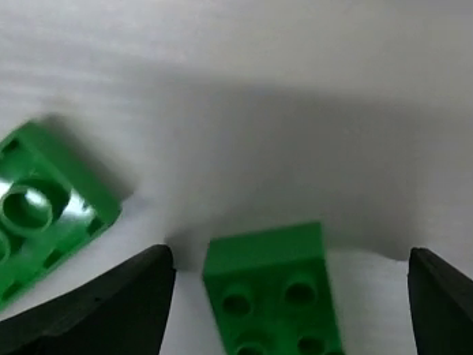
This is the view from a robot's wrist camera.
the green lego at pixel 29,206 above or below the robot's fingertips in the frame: above
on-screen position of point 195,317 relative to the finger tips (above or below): below
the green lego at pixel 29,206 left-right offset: 66 millimetres to the left
